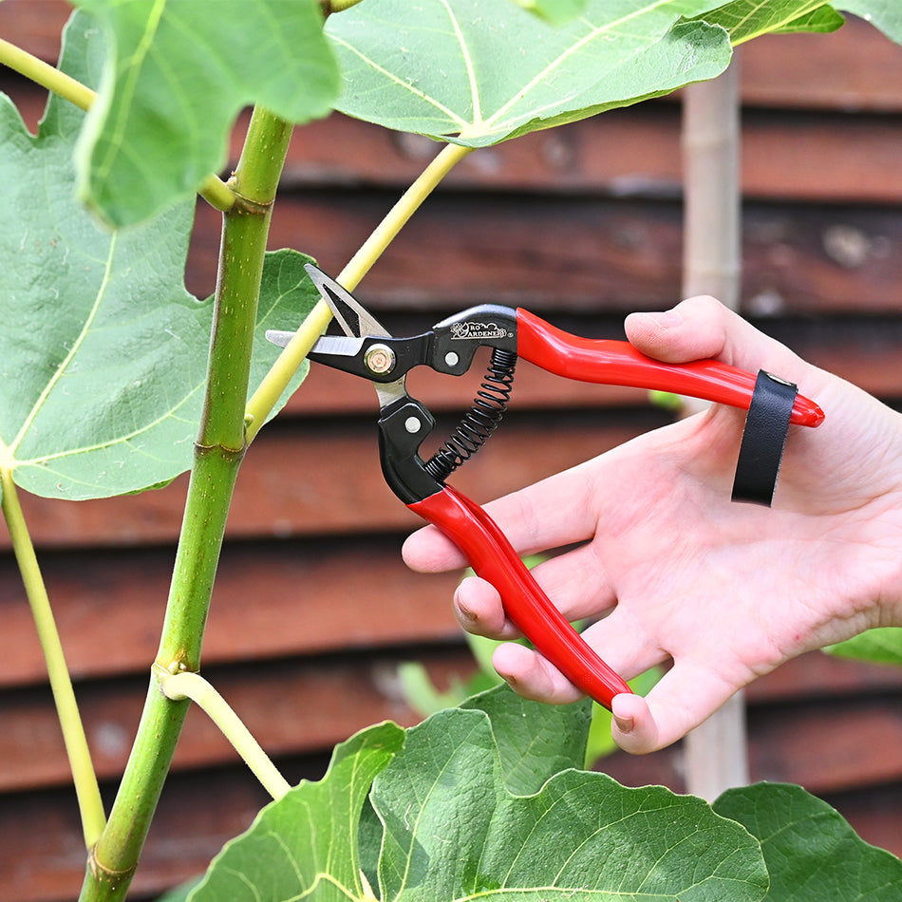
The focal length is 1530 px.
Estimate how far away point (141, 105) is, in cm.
30.8
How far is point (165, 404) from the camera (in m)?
0.49
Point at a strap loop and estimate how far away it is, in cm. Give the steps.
Pixel: (763, 440)
Edges: (751, 502), (777, 376)
Apparent size = √((777 − 751)² + (502 − 376)²) = 129 px
Real size ≈ 4.2 cm
Distance from the camera = focal length × real size ÷ apparent size = 1530 × 4.2 ÷ 129 = 49.8 cm
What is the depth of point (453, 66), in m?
0.49
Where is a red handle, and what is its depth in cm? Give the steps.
Pixel: (639, 367)
Edges: (516, 339), (821, 413)
Apparent size = √((821 − 516)² + (413 − 339)²) = 314 px
Real size ≈ 10.4 cm
Distance from the camera = focal length × real size ÷ apparent size = 1530 × 10.4 ÷ 314 = 50.7 cm
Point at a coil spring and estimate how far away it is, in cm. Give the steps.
Pixel: (477, 417)
Edges: (438, 480), (516, 354)
Apparent size = √((516 − 438)² + (480 − 354)²) = 148 px
Real size ≈ 5.0 cm
Distance from the camera = focal length × real size ÷ apparent size = 1530 × 5.0 ÷ 148 = 51.7 cm
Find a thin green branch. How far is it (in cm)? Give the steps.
Pixel: (348, 281)
Edges: (249, 441), (454, 144)
Apparent size = √((454 − 249)² + (441 − 144)²) = 361 px
Real size ≈ 10.7 cm
Distance from the camera = focal length × real size ÷ apparent size = 1530 × 10.7 ÷ 361 = 45.3 cm
